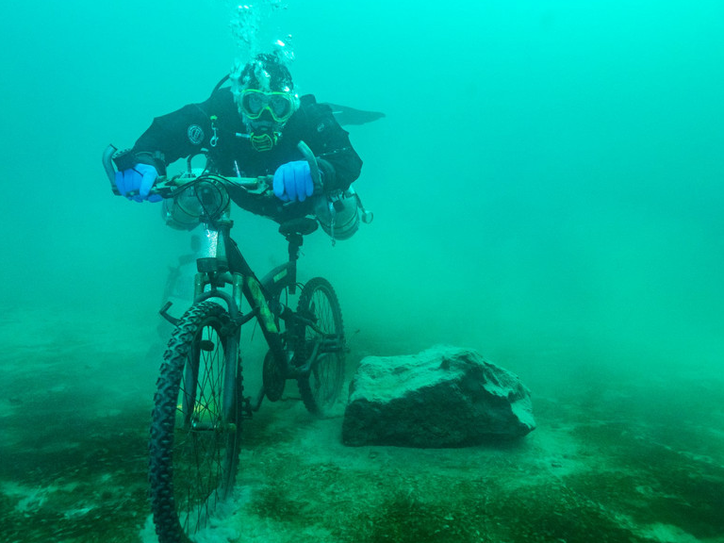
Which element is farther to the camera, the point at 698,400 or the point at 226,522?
the point at 698,400

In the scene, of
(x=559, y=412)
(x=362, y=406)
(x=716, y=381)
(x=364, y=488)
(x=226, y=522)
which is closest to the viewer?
(x=226, y=522)

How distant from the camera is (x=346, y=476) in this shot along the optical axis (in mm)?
2656

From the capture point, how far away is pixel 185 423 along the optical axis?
1908 mm

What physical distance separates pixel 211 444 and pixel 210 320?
3.76 feet

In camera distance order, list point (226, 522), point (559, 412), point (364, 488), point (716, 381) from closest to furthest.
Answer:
point (226, 522)
point (364, 488)
point (559, 412)
point (716, 381)

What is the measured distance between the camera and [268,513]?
2196mm

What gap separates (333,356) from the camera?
4.29m

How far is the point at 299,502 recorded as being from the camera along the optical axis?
2.32m

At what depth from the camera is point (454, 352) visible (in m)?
3.57

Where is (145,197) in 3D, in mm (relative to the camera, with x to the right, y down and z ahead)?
(-1281, -429, 2443)

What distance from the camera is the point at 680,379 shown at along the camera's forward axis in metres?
6.19

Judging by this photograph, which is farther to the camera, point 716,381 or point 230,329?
point 716,381

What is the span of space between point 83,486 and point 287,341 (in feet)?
5.45

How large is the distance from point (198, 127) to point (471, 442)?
3.21 m

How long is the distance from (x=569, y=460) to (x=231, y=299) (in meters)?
2.73

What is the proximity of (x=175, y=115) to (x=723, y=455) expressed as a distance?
5.14m

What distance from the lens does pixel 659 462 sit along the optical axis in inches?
124

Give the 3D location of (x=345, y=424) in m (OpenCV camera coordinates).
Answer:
(-0.14, 1.22, 3.22)

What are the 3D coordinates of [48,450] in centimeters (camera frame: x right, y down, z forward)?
(-236, 135, 298)

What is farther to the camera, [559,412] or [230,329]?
[559,412]

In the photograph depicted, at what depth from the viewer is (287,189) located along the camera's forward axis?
2.41 m

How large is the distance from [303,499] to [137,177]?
2117mm
